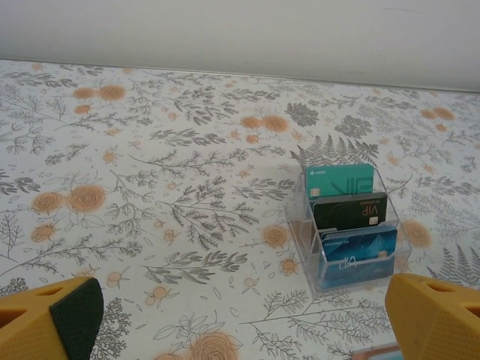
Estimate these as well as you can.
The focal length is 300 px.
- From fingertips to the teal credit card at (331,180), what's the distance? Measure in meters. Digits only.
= 0.26
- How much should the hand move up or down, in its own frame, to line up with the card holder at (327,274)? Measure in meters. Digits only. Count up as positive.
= -0.14
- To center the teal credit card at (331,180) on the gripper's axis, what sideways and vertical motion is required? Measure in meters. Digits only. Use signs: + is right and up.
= (0.10, -0.07)
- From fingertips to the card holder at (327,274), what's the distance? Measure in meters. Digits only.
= 0.23
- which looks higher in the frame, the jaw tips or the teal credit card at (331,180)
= the teal credit card at (331,180)
